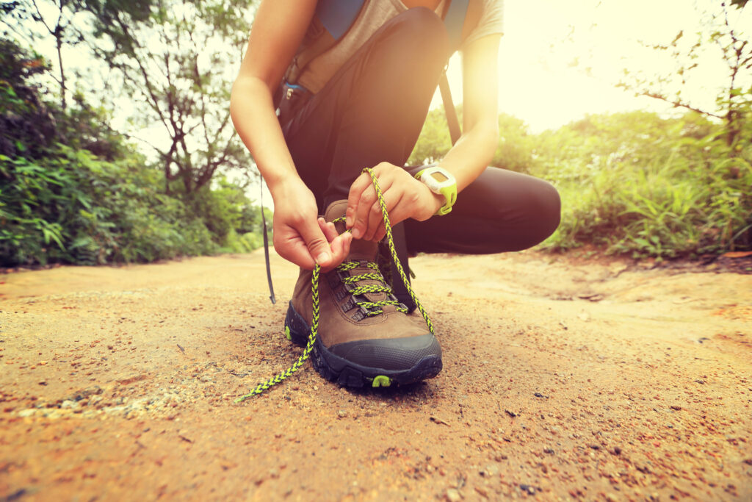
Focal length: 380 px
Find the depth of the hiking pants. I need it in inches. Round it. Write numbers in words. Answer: Sixteen inches
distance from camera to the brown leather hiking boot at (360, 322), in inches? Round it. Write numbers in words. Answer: Thirteen inches
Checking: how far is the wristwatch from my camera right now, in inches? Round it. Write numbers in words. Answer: Fourteen inches
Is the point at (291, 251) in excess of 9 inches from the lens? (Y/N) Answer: Y
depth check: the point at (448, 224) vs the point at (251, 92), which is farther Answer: The point at (448, 224)
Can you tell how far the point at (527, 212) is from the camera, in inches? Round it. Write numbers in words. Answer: Twenty-two inches
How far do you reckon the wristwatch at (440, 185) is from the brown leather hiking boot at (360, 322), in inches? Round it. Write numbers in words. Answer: Six inches
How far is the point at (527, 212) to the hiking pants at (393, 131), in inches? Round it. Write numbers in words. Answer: Ten inches
